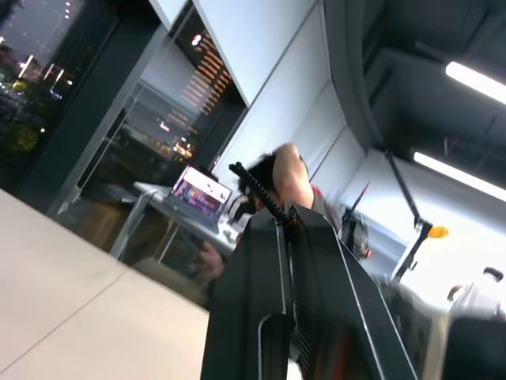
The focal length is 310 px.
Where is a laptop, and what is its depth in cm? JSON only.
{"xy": [201, 198], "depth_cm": 160.6}
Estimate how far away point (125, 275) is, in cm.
58.7
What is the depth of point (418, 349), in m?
0.138
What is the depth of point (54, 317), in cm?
38.1
